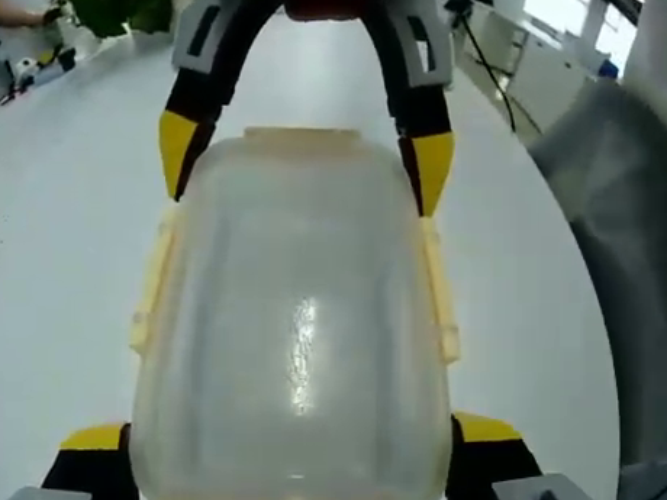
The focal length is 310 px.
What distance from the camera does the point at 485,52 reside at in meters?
2.69

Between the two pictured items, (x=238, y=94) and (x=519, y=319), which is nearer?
(x=519, y=319)

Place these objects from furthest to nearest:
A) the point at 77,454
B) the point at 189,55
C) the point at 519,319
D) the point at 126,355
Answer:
the point at 519,319
the point at 126,355
the point at 189,55
the point at 77,454

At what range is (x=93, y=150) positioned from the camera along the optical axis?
0.24m

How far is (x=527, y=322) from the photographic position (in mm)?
192

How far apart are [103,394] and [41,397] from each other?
2.27 inches

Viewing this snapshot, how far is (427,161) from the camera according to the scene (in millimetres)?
134

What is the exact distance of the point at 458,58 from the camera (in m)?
2.80

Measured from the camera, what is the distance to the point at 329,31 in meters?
0.50

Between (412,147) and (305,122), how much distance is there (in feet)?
0.59

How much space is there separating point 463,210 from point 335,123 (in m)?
0.15

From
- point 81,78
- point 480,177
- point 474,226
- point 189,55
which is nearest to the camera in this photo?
point 189,55

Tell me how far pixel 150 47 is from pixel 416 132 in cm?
62.5

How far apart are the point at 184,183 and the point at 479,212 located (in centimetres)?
22.6

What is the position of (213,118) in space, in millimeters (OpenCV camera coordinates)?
(-55, -66, 132)

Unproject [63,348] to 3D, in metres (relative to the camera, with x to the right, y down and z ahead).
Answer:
(-0.176, 0.061, 0.135)

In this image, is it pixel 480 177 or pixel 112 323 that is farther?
pixel 480 177

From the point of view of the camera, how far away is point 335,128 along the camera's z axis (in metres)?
0.28

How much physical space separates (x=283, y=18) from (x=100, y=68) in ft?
1.34

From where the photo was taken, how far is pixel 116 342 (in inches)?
5.77

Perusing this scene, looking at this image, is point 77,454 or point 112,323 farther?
point 112,323

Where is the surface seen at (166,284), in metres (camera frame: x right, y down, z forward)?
(-0.061, 0.012, 0.100)

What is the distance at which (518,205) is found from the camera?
26.2 centimetres
